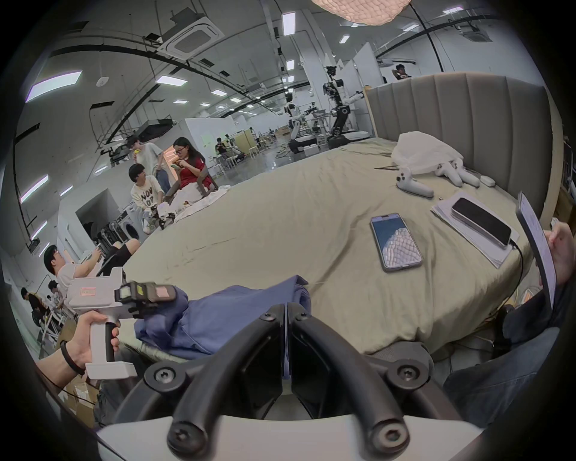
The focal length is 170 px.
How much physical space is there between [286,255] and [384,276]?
20.7cm

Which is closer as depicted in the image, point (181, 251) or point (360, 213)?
point (360, 213)

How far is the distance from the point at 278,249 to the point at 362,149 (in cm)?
80.4

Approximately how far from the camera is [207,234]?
628mm

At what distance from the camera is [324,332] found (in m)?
0.07

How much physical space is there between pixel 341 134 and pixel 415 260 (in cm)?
277.3

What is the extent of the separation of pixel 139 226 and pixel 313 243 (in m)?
2.91

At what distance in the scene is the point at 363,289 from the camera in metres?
0.24

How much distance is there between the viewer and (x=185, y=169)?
1563 mm

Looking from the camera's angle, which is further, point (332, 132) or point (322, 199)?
point (332, 132)

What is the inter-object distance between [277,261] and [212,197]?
92.3 cm

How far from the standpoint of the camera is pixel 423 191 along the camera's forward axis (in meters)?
0.35

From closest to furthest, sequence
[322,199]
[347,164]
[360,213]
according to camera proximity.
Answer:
1. [360,213]
2. [322,199]
3. [347,164]

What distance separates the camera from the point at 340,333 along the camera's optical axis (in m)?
0.20

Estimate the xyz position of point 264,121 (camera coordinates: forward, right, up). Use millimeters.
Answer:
(6186, -1015, 4606)

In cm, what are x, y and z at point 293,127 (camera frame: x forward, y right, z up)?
(371.1, 12.9, 254.1)

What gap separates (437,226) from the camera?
10.35 inches

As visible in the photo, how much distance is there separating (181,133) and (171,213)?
6910 millimetres

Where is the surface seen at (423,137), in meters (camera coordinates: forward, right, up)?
(0.419, 0.480, 0.332)

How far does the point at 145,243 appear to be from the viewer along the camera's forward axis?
105.2 cm

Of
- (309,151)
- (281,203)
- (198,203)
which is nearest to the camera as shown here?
(281,203)

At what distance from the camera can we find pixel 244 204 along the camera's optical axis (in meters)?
0.75
